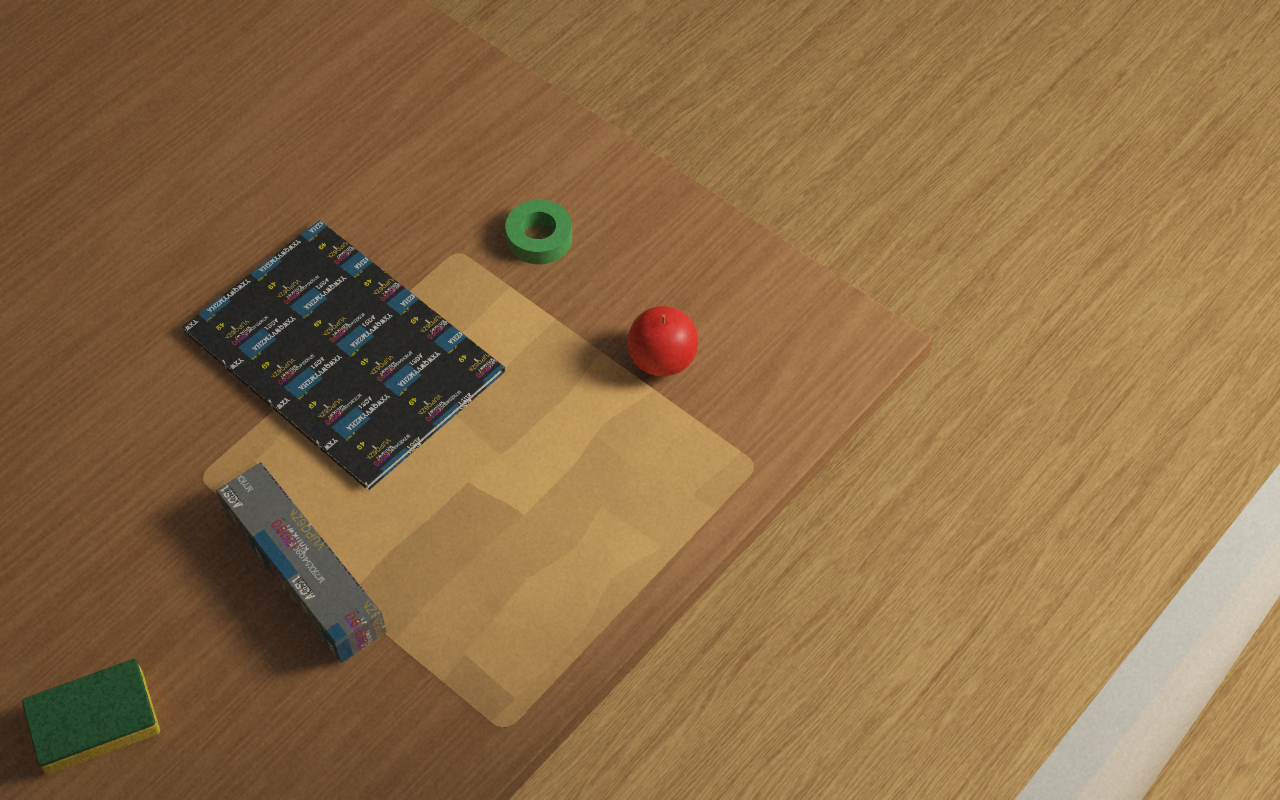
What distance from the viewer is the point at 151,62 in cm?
180.4

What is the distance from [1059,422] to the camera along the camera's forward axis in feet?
8.47

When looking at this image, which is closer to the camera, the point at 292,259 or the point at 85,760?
the point at 85,760

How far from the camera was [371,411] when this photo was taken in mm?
1575

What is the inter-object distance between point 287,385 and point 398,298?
0.426ft

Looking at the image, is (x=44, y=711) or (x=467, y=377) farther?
(x=467, y=377)

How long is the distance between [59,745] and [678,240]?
697 mm

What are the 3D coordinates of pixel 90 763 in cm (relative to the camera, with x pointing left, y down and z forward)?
(42.5, 28.1, 141.1)

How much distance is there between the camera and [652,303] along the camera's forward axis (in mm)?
1651

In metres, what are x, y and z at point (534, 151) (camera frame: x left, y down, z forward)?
(0.101, -0.238, 1.746)

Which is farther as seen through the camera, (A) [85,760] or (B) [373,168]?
(B) [373,168]

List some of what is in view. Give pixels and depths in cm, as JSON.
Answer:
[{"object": "sponge", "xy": [90, 716], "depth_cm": 140.6}]

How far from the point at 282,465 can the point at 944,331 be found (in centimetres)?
134.8

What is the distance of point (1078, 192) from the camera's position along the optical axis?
2.81 metres

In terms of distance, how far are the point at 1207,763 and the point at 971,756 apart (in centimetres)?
29.8

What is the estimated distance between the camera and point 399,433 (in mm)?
1563

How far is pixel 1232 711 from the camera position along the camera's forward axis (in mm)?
2348

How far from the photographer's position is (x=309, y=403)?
1579 mm
